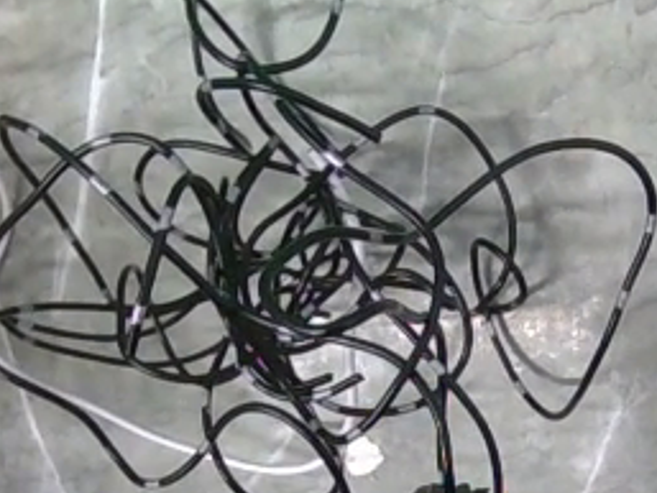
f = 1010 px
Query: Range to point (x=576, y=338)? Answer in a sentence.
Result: The z-distance from the camera to point (x=576, y=338) is 0.188 m.
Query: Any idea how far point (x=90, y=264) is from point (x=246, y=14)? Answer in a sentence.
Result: The Euclidean distance from point (x=90, y=264) to point (x=246, y=14) measures 0.069 m.
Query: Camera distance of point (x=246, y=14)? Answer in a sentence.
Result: Point (x=246, y=14) appears at a camera distance of 0.208 m.
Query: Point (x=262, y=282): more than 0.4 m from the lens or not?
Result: no
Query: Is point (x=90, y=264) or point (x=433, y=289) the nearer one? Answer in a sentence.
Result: Out of point (x=90, y=264) and point (x=433, y=289), closest to the camera is point (x=433, y=289).
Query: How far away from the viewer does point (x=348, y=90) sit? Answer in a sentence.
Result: Point (x=348, y=90) sits 0.201 m from the camera.
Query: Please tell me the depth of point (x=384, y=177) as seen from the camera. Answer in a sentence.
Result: The photo places point (x=384, y=177) at a depth of 0.200 m.
